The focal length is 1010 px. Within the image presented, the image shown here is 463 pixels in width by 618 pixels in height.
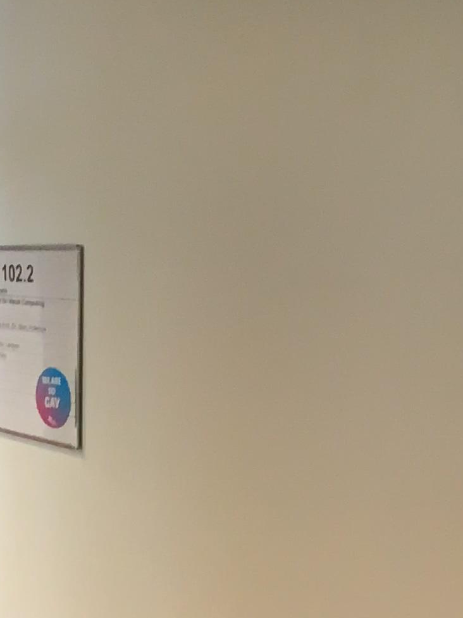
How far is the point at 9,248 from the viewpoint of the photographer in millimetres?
1117

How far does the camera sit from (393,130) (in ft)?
2.45

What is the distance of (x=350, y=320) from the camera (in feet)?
2.54

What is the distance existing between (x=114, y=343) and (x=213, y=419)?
154 mm

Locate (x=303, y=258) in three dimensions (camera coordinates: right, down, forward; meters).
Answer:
(0.06, -0.04, 0.81)

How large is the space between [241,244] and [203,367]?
0.12 meters

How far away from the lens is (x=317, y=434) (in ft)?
2.63

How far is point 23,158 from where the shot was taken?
1098 millimetres

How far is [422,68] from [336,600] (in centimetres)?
40

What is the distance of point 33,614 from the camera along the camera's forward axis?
3.62 feet

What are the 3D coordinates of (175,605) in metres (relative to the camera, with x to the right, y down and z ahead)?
(-0.05, 0.27, 0.93)

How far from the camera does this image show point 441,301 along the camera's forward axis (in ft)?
2.35

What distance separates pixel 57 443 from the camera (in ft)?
3.48

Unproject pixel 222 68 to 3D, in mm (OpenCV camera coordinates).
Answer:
(-8, -206, 873)

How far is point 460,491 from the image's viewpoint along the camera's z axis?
708 mm
